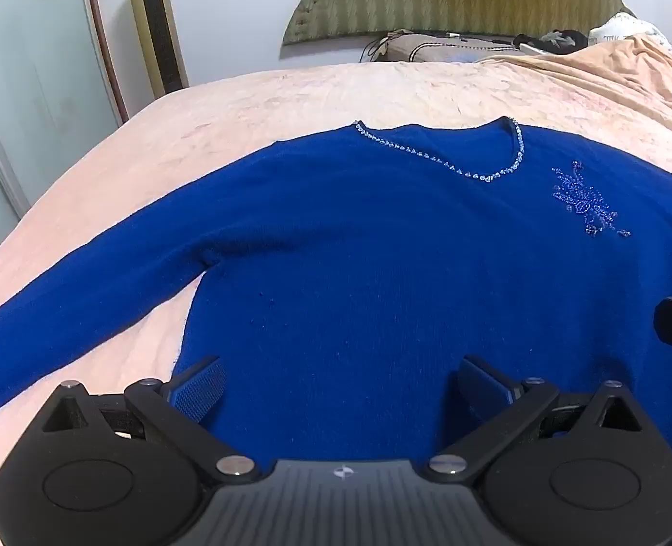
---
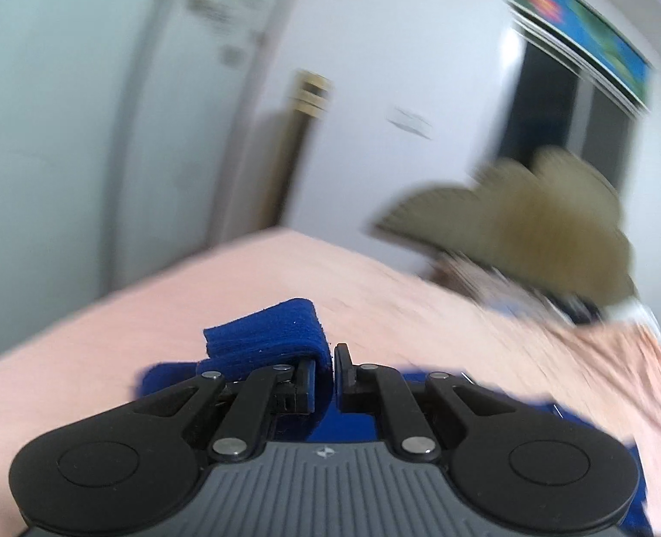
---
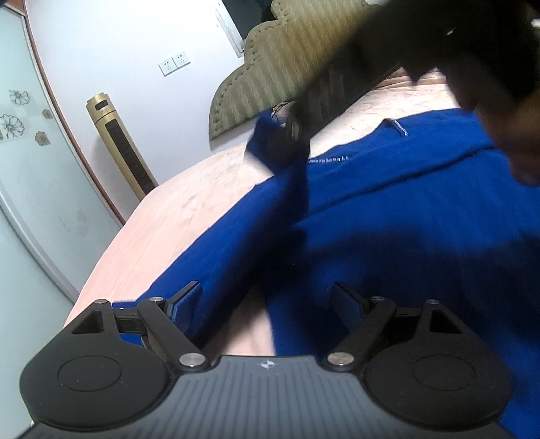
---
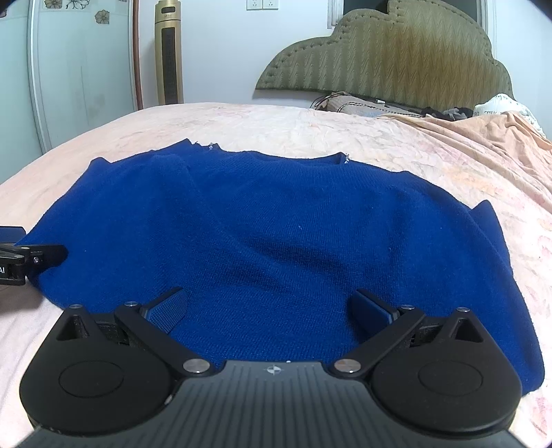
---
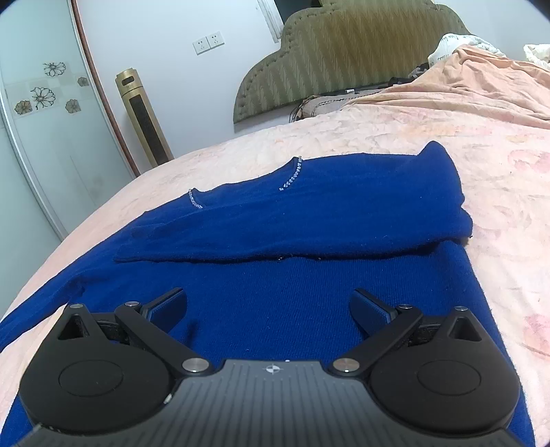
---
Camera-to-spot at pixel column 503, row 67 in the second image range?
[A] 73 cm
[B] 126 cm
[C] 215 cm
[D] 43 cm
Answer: B
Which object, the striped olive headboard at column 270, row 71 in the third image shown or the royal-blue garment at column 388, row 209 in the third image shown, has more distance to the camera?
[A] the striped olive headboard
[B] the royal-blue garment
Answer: A
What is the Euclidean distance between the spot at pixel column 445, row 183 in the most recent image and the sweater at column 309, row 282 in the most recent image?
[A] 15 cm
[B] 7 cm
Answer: A
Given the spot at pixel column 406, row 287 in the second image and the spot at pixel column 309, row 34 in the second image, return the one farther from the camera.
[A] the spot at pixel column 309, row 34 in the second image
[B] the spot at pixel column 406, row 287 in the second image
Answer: A
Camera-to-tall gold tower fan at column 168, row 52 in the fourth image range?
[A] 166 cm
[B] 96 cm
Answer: B
